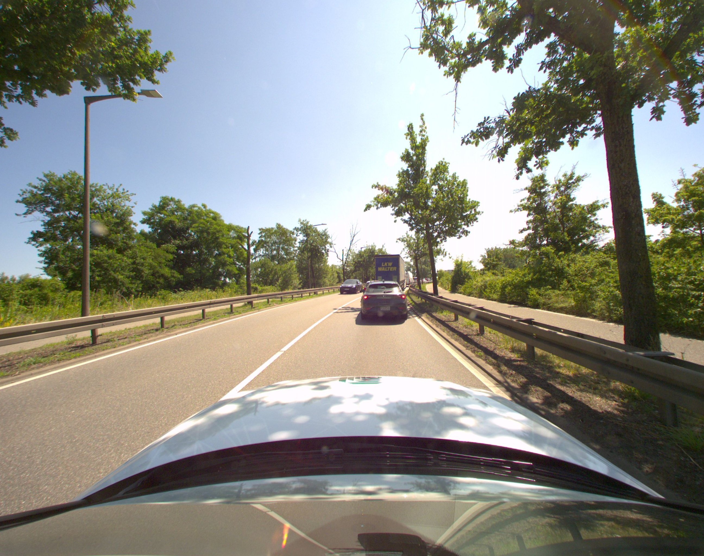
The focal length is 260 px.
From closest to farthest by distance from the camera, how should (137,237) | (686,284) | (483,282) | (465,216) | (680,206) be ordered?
(686,284), (680,206), (465,216), (483,282), (137,237)

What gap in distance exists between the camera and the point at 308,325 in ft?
28.3

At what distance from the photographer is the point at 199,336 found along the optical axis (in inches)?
286

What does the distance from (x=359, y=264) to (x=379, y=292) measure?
39.9 meters

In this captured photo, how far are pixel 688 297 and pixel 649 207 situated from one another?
4752mm

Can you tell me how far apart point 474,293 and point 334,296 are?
12.0 meters

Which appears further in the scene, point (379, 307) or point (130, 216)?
point (130, 216)

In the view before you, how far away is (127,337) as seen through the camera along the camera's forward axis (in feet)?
22.6

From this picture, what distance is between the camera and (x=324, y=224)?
34.6 meters

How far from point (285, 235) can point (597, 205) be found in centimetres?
4776

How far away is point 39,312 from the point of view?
12.4m

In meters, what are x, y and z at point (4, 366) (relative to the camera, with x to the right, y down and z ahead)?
(-6.15, 1.54, 4.60)

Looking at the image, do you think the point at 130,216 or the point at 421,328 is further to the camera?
the point at 130,216

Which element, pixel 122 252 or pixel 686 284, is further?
pixel 122 252

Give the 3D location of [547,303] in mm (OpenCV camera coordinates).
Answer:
(6889, 952, 9497)

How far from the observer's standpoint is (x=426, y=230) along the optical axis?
14677 millimetres

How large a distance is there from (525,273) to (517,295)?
3.35 ft

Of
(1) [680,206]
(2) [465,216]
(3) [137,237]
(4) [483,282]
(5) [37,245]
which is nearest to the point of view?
(1) [680,206]

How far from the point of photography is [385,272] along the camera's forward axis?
26.9 meters

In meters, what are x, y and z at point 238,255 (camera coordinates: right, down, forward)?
(-14.29, -2.45, 31.71)

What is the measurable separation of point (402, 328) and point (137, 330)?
8.22 metres

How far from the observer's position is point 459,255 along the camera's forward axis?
2275 cm

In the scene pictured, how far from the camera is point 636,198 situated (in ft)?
10.7
